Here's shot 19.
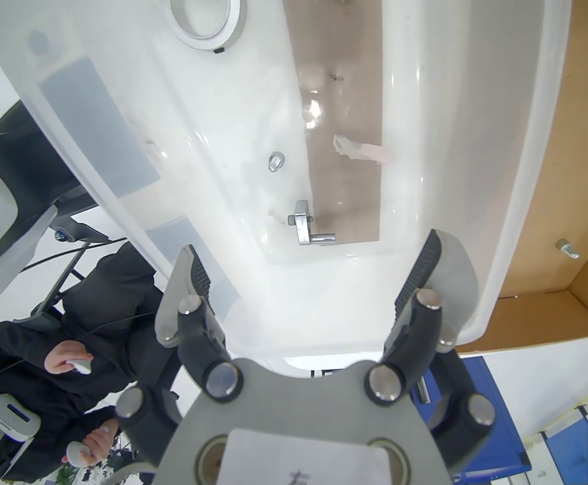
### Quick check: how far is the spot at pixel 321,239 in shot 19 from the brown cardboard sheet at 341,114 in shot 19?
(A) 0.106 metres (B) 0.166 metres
A

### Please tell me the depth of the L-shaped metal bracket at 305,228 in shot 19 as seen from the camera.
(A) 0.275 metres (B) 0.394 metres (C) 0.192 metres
C

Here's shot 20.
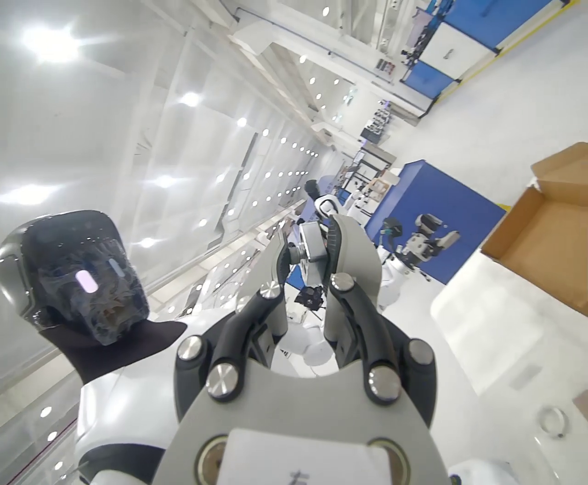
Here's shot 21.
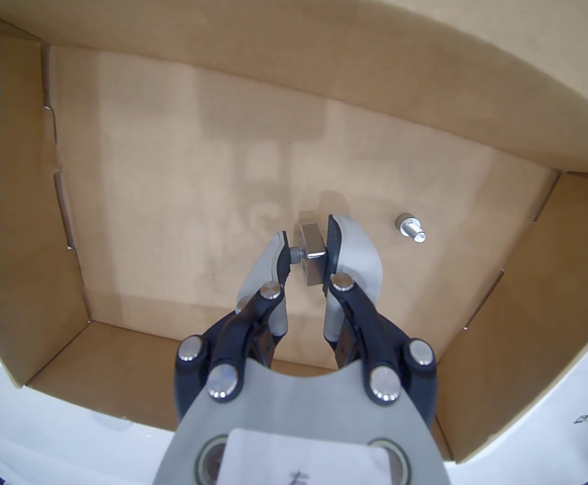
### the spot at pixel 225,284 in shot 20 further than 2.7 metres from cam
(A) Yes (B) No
A

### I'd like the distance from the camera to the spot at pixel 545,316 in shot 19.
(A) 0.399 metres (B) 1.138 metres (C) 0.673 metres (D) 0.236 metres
D

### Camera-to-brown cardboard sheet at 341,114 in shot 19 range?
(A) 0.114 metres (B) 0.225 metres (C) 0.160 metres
C

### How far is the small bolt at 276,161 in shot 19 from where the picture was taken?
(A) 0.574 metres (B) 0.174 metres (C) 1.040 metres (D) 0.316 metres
B

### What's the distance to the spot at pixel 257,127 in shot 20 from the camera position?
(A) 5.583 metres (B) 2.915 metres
A

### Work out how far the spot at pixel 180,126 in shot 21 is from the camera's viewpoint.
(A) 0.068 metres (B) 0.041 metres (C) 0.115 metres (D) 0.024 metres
C

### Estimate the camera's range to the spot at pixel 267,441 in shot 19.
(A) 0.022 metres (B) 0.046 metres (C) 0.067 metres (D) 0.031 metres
B

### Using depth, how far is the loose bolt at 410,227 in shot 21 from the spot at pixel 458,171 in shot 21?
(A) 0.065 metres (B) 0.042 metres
B

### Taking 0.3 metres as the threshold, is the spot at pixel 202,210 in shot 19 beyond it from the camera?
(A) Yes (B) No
B

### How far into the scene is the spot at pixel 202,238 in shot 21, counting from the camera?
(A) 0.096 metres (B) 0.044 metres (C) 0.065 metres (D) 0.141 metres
D

